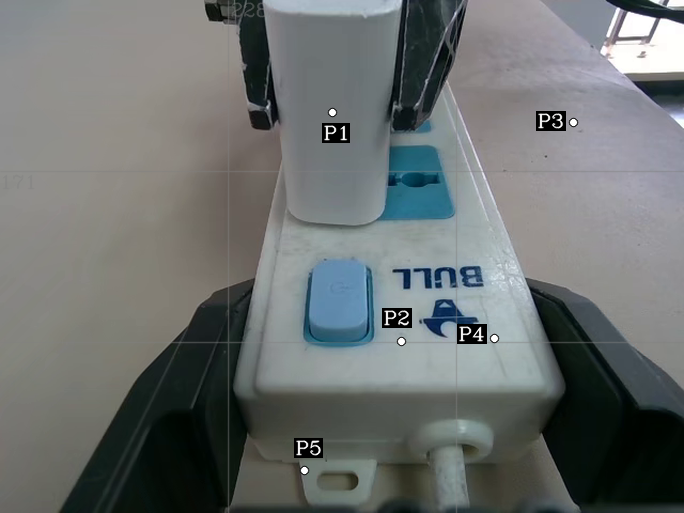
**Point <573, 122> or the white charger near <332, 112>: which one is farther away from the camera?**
point <573, 122>

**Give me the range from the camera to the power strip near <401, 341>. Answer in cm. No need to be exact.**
8

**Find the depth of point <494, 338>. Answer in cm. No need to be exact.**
8

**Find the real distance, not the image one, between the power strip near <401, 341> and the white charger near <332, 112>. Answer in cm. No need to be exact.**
4

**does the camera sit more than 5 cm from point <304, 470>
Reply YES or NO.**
YES

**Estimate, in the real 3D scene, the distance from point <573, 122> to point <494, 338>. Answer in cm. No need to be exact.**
18

